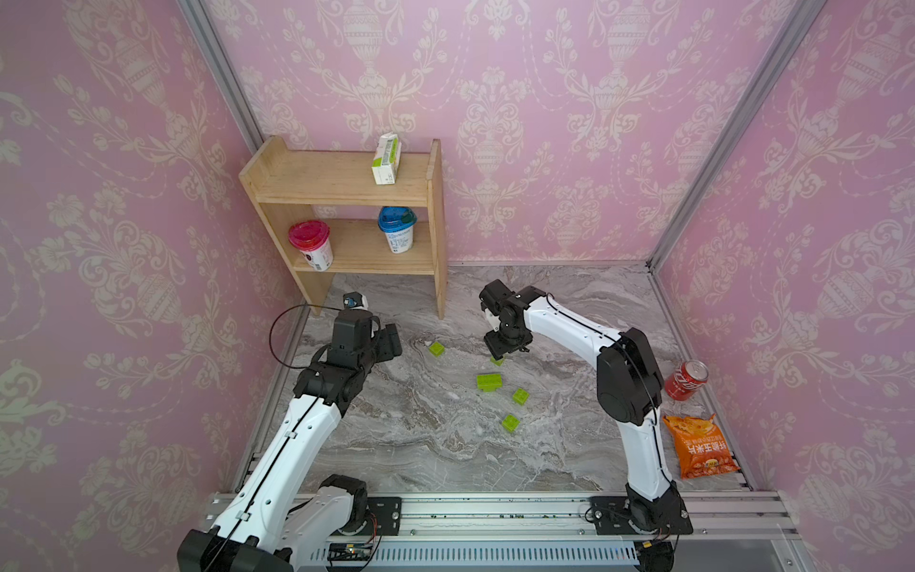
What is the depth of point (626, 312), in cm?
109.7
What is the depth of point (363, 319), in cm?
58.6
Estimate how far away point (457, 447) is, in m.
0.846
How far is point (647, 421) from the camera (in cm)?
57.5
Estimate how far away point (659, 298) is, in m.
1.153
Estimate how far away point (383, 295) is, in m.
1.148
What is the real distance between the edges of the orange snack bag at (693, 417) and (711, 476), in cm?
12.7
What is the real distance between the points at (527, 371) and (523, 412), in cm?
11.7
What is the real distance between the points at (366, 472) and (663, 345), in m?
0.868
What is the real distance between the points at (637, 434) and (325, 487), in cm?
55.6
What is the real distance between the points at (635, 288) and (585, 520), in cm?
71.9
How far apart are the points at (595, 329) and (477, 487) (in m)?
0.466
